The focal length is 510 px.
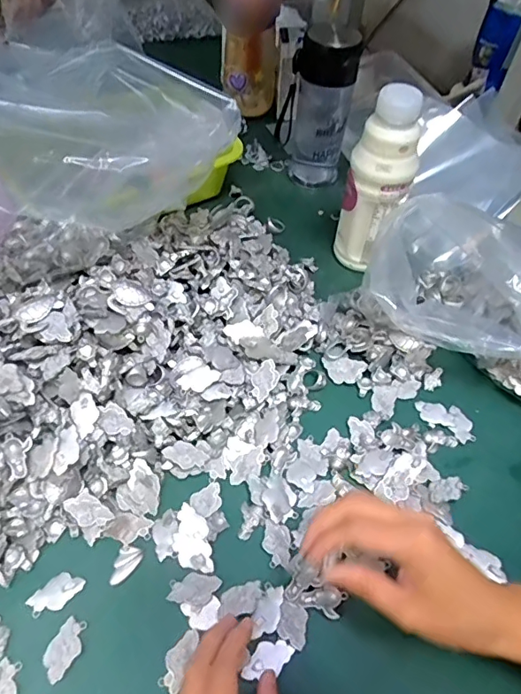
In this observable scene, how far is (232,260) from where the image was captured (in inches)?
20.69

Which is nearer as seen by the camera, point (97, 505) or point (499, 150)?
point (97, 505)

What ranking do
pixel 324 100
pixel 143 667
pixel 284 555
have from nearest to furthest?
pixel 143 667
pixel 284 555
pixel 324 100

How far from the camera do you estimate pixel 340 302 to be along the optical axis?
55.7cm

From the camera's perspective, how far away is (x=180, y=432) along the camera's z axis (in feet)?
1.441

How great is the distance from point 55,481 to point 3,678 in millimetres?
129

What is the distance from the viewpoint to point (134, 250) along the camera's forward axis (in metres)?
0.483

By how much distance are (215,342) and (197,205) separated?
0.254 m

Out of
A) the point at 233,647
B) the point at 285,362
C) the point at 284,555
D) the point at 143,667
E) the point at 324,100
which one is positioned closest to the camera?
the point at 233,647

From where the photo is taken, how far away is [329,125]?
0.618 meters

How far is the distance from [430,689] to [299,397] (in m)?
0.243

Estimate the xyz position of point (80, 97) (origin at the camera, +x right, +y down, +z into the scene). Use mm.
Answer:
(-146, -202, 412)

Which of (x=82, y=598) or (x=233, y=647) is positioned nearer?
(x=233, y=647)

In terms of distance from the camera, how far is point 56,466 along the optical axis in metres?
0.396

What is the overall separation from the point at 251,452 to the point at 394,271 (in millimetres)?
200

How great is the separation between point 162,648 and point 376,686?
15.0cm

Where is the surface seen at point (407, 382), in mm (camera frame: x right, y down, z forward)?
(144, 35, 497)

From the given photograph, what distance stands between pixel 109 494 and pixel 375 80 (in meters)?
0.725

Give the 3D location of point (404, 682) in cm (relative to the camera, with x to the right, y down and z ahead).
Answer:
(10.0, 23.3, 35.4)

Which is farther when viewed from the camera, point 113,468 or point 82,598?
point 113,468

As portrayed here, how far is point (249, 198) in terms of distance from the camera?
636mm

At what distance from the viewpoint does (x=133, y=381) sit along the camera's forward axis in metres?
0.437

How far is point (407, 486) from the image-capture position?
1.390 ft
